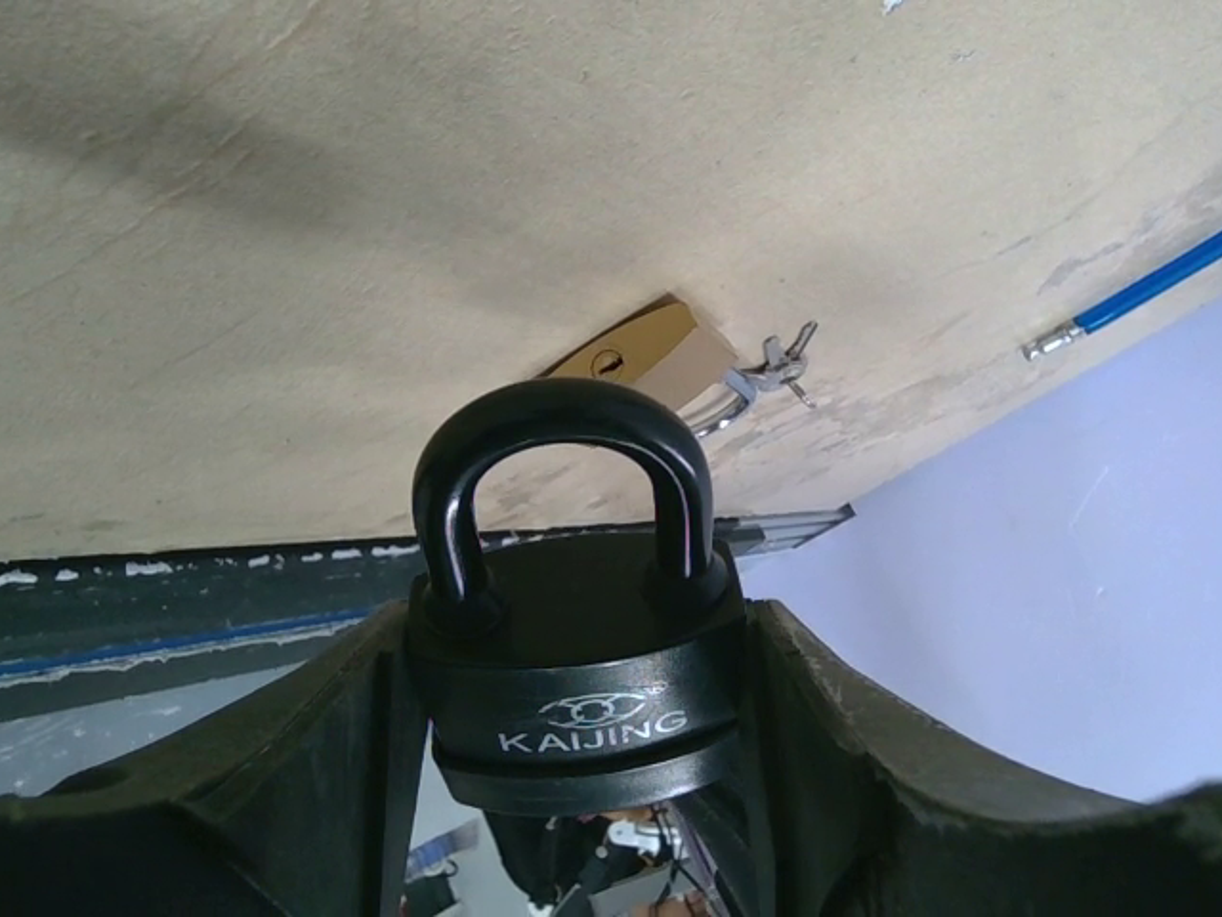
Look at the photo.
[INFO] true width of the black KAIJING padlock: 52 mm
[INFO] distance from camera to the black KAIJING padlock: 124 mm
